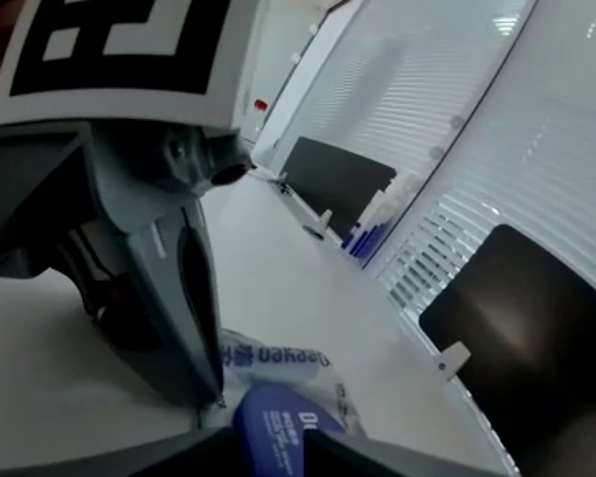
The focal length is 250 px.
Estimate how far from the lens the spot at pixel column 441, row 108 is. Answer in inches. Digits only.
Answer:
23.4
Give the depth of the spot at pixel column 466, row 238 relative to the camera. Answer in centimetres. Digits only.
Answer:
43.6
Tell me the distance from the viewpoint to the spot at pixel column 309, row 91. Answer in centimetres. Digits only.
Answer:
141.9
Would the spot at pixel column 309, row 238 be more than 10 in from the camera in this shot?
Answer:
yes
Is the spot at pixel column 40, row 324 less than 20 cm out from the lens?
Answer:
yes
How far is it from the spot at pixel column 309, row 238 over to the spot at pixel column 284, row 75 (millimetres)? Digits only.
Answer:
2041
